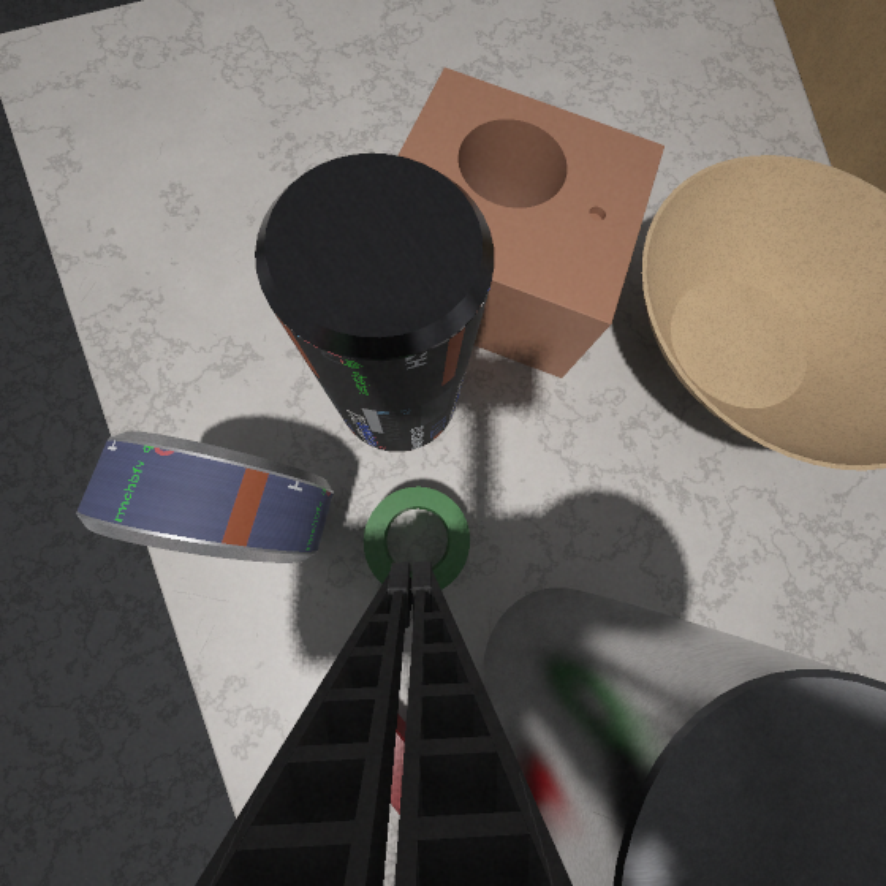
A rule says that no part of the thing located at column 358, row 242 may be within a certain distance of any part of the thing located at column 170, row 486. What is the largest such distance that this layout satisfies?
2.7 centimeters
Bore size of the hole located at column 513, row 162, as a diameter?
5.4 centimeters
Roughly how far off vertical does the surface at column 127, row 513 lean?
81 deg
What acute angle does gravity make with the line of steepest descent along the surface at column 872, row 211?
34 deg
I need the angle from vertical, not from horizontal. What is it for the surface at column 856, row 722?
0 deg
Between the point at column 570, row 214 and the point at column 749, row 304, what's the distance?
14.5 centimeters
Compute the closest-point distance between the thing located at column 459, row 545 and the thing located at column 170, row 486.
1.9 centimeters
